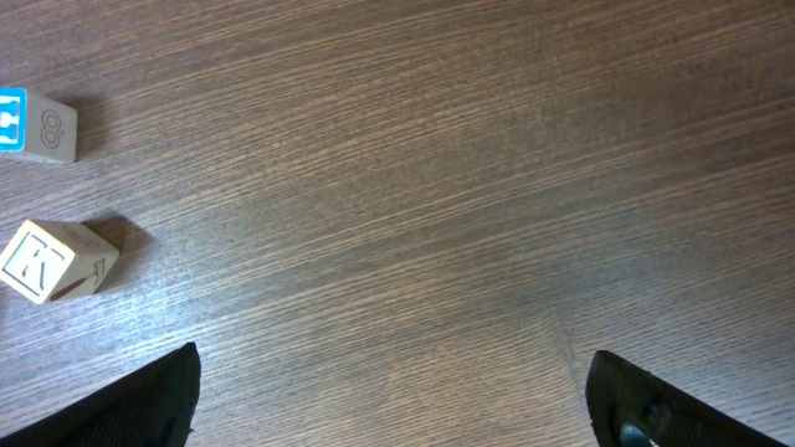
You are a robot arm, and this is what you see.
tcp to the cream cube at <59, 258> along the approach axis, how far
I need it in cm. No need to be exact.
Approximately 9 cm.

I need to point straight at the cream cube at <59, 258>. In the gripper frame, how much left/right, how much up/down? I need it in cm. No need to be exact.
Move 16 cm to the left and 2 cm down.

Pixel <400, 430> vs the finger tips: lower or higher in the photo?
Pixel <400, 430> is lower in the photo.

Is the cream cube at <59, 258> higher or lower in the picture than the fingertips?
In the picture, the cream cube at <59, 258> appears higher than the fingertips.

